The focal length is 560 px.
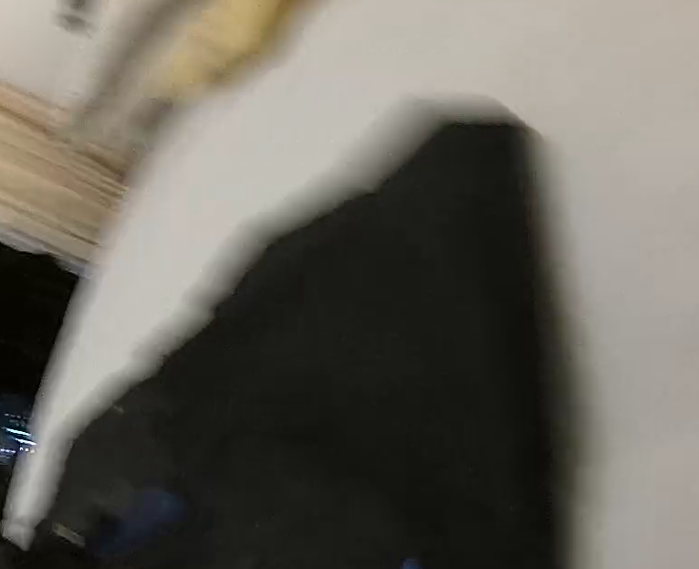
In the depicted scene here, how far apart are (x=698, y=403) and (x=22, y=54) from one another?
296.6cm

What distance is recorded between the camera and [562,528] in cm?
15.4

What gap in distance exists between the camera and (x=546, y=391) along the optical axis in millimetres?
184

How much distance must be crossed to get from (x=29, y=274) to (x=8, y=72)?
1.32m

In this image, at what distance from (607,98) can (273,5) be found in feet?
2.42

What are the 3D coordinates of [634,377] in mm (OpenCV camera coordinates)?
(92, 26, 164)

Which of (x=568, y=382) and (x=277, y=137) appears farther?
(x=277, y=137)

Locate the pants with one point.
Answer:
[407,358]

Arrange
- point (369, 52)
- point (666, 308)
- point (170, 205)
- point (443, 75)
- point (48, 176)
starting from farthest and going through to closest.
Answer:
point (48, 176) → point (170, 205) → point (369, 52) → point (443, 75) → point (666, 308)

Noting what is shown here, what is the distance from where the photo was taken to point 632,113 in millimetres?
222

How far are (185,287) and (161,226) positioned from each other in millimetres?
336

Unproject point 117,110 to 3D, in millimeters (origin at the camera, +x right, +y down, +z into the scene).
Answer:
(-709, -583, 1620)

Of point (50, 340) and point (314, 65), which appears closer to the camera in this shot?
point (314, 65)

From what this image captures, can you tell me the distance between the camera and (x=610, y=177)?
0.704 ft

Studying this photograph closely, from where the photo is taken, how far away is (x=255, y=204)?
1.769 feet

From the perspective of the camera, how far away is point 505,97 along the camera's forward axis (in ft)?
1.00

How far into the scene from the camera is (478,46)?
0.36 m

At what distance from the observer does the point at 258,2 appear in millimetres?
834
